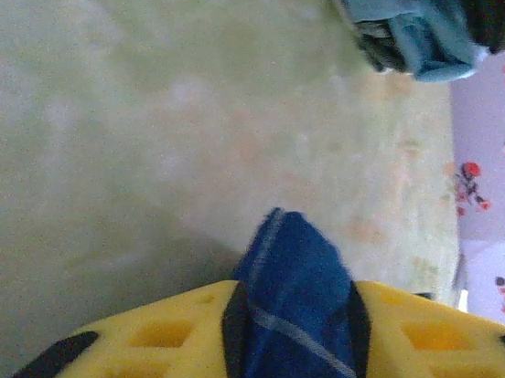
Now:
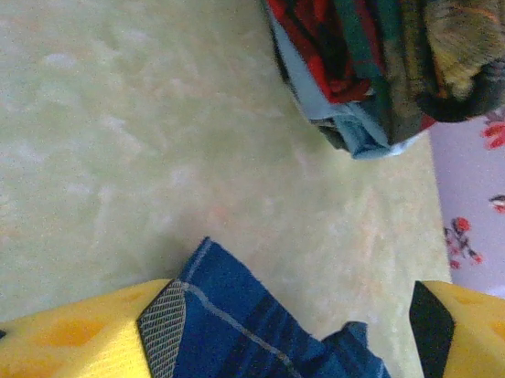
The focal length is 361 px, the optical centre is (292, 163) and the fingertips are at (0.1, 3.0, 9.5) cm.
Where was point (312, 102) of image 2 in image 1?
out of view
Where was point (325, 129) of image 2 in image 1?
[371, 41]
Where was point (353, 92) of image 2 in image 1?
out of view
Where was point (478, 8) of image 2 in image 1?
out of view
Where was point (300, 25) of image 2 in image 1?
out of view
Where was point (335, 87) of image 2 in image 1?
out of view
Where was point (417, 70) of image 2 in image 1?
out of view
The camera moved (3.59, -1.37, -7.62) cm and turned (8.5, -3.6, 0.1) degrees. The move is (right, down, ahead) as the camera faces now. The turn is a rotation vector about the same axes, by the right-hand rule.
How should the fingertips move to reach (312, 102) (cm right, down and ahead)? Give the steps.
Same point in image 1: out of view, so can't triangulate
Depth ≈ 27.4 cm
Right of the camera = (x - centre x) · depth / focal length = (312 - 292) · 27.4 / 361 = 1.5 cm
Down from the camera = (y - centre y) · depth / focal length = (102 - 163) · 27.4 / 361 = -4.6 cm
Offset = (right, down, depth) - fingertips = (1.5, -4.6, 27.4) - (0.1, 3.0, 9.5) = (1.4, -7.6, 17.9) cm
Between the fingers? no
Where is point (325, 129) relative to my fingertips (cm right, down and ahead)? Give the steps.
Same point in image 1: (371, 41)
Lens distortion: small
Without the rotation = (371, 41) rotated by (-8.5, 3.6, -0.1) degrees = (392, 97)
Disparity in x = 392 - 325 = 67 px
Pixels from centre = 392 - 292 = 100 px
Depth = (focal length · move right - pixels from centre · move ahead) / disparity = (361 · 3.59 - 100 · (-7.62)) / 67 = (1295.99 - (-762)) / 67 = 2057.99 / 67 = 30.7 cm
Right of the camera = (x - centre x) · depth / focal length = (325 - 292) · 30.7 / 361 = 2.8 cm
Down from the camera = (y - centre y) · depth / focal length = (129 - 163) · 30.7 / 361 = -2.9 cm
Offset = (right, down, depth) - fingertips = (2.8, -2.9, 30.7) - (0.1, 3.0, 9.5) = (2.7, -5.9, 21.2) cm
Between the fingers? no
